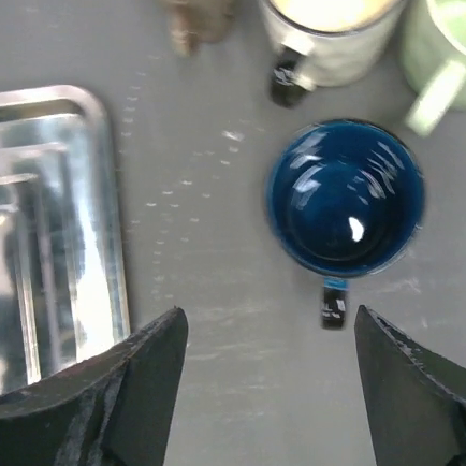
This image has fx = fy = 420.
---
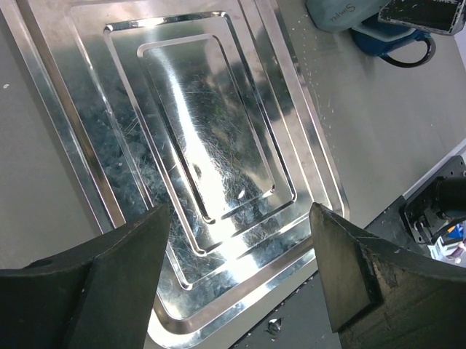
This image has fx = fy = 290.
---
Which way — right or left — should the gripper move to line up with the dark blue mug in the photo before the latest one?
right
